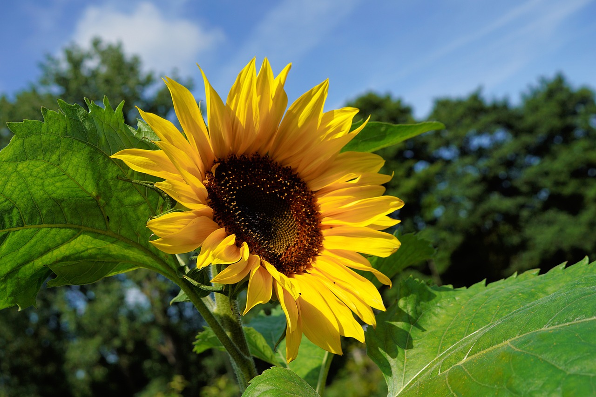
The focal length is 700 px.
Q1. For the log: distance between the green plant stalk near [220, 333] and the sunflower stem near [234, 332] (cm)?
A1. Somewhere around 1.6 cm.

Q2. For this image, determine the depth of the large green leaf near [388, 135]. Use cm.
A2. Roughly 45.2 cm from the viewpoint.

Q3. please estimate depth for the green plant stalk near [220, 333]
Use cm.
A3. Roughly 39.5 cm from the viewpoint.

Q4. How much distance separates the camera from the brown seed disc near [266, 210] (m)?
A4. Maybe 0.473 m.

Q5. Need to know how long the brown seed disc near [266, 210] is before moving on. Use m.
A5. Somewhere around 0.089 m.

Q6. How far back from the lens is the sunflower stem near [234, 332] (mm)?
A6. Maybe 410 mm.

